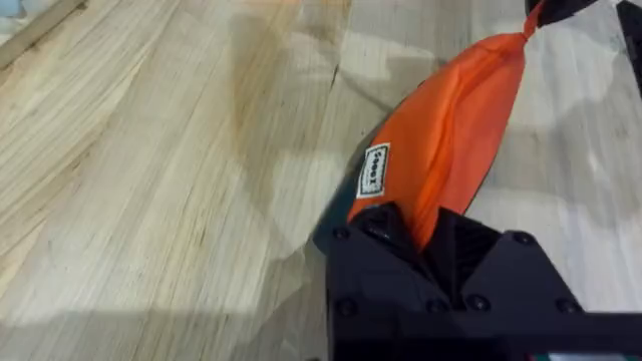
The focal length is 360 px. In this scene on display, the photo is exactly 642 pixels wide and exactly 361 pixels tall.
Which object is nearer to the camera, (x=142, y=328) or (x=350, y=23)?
(x=142, y=328)

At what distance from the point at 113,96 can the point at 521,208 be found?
0.33 metres

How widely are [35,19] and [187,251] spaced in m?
0.18

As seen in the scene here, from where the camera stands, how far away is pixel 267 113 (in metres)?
0.28

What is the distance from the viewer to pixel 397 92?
0.33 meters

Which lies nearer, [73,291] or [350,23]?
[73,291]

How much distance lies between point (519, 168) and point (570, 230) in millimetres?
68

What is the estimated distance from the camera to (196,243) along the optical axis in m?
0.22

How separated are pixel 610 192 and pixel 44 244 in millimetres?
466

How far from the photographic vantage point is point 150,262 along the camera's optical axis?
0.692 feet

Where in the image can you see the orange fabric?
[452,130]

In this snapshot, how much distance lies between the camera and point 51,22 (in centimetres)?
24.8

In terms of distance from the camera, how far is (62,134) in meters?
0.22

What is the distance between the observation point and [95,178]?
22.0 centimetres

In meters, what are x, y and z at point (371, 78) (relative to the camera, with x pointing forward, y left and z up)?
(0.323, -0.047, 0.094)

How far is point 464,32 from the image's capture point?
393 millimetres

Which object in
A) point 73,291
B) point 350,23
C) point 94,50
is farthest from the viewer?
point 350,23

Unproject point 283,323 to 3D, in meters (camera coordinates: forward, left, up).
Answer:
(0.219, 0.021, -0.083)
